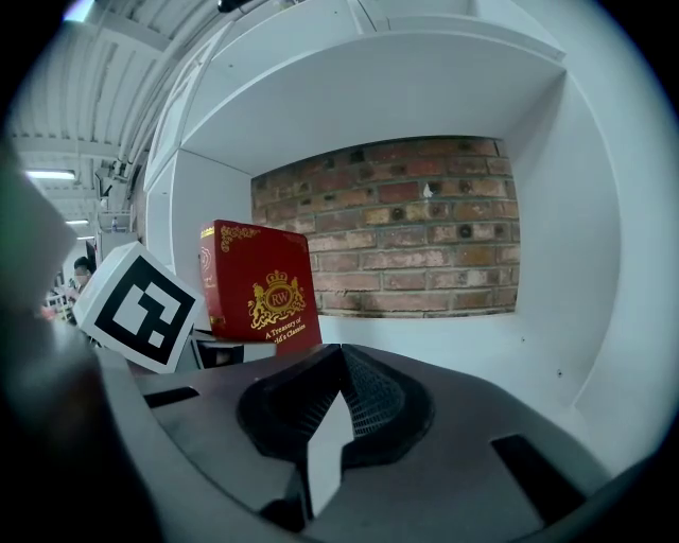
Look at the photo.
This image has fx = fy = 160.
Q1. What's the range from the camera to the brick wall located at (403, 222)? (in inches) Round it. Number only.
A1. 15

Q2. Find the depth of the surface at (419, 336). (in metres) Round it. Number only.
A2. 0.35

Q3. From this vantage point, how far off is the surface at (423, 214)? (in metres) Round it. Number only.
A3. 0.37

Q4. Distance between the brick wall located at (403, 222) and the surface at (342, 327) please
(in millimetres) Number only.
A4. 323

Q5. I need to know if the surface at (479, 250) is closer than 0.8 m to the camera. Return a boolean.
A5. true

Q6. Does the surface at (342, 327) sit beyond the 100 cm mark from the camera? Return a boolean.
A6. false

